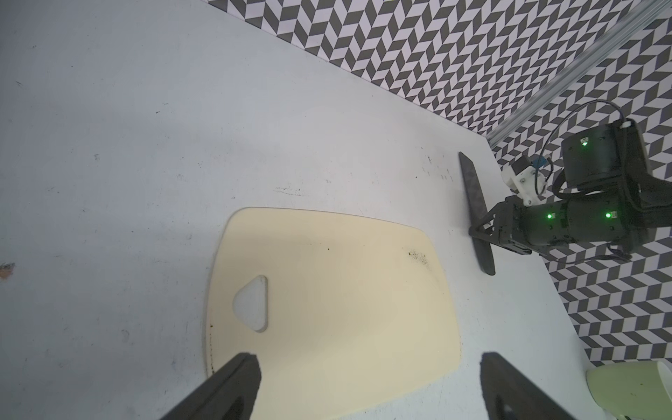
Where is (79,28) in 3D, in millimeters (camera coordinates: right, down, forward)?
(-279, -185, 247)

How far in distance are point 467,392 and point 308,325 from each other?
0.750 ft

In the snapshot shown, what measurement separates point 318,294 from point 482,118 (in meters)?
0.73

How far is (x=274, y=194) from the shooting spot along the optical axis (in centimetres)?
27.8

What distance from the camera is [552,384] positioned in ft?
1.31

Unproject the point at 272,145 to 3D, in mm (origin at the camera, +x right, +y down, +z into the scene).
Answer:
(-95, -87, 310)

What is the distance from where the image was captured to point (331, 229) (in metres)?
0.30

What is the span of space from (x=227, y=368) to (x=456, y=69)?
2.230ft

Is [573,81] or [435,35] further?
[573,81]

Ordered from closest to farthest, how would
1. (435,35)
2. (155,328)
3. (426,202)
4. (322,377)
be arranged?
(155,328), (322,377), (426,202), (435,35)

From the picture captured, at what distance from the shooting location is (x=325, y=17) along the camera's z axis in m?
0.42

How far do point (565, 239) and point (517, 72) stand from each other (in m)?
0.50

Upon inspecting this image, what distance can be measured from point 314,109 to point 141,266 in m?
0.31

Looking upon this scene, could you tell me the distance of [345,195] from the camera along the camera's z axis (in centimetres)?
33.8

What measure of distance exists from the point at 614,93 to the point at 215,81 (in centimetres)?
86.6

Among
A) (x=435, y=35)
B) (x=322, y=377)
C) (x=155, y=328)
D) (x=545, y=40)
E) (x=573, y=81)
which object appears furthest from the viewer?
(x=573, y=81)

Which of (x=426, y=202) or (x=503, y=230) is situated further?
(x=426, y=202)

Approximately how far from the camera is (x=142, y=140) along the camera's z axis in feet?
0.75

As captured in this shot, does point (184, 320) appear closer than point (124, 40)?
Yes

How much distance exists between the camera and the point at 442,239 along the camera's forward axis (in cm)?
41.0

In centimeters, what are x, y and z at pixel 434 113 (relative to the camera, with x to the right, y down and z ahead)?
(25.4, -27.0, 66.2)

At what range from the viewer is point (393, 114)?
21.00 inches

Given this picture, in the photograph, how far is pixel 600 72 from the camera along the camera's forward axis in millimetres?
583
